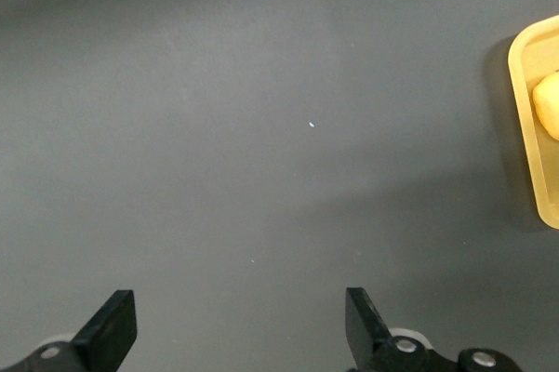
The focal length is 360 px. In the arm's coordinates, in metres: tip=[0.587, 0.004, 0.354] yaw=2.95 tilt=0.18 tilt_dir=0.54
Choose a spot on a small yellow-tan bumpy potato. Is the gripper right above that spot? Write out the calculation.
Small yellow-tan bumpy potato: pixel (545, 95)
Spot straight below the gripper: (290, 167)
Error right in the picture: about 0.299 m
Error up in the picture: about 0.093 m
Picture right, in the arm's axes = (cos(yaw), sin(yaw)) = (cos(2.95), sin(2.95)) = (-0.982, 0.190)
Picture up, in the arm's axes = (-sin(yaw), cos(yaw)) = (-0.190, -0.982)
Move = error right * picture right + error up * picture up = 0.299 * (-0.982, 0.190) + 0.093 * (-0.190, -0.982) = (-0.311, -0.035) m
Target = tip + move = (0.587, 0.004) + (-0.311, -0.035) = (0.276, -0.031) m
Length of the move = sqrt((-0.311)^2 + (-0.035)^2) = 0.313 m
Lined up (within 0.02 m)? 0.313 >= 0.02, so no
